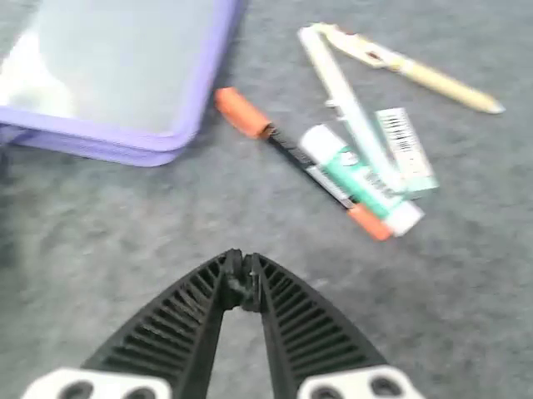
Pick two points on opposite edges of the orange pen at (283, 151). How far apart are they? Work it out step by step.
Physical span ≈ 14.1 cm
Edge pixels: (216, 91), (381, 239)
Span in the image = √((381 - 216)² + (239 - 91)²) = 222 px
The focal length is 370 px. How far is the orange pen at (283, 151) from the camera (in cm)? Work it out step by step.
Depth = focal length · physical span / span in the image = 370 · 14.1 / 222 = 23.5 cm
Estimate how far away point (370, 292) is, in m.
0.21
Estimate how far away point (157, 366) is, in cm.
8.0
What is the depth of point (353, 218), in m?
0.23
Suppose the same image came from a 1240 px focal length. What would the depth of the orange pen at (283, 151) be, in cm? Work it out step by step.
Depth = focal length · physical span / span in the image = 1240 · 14.1 / 222 = 78.8 cm
